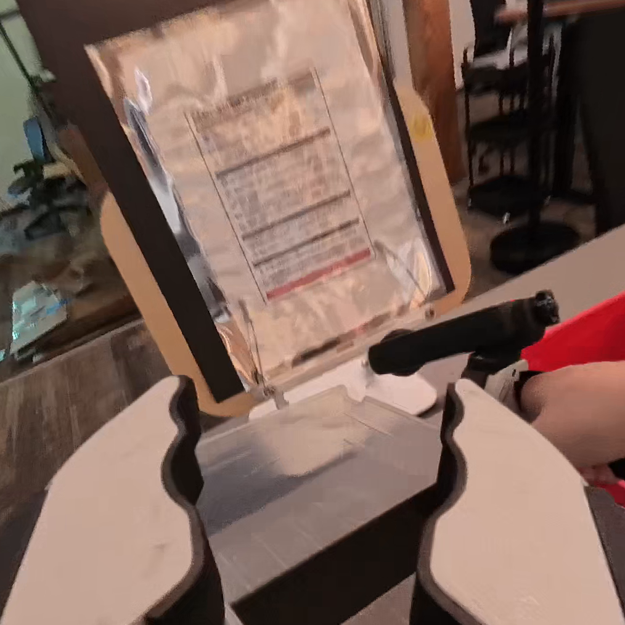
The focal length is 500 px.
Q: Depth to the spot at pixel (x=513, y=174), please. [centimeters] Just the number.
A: 288.1
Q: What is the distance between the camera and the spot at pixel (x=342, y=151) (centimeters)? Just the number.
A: 51.9
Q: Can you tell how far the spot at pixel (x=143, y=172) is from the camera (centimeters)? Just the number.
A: 46.5
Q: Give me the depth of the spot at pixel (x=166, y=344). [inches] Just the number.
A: 18.8
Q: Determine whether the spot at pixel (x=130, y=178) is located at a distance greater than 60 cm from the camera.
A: no
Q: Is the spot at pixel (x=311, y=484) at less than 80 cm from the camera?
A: yes
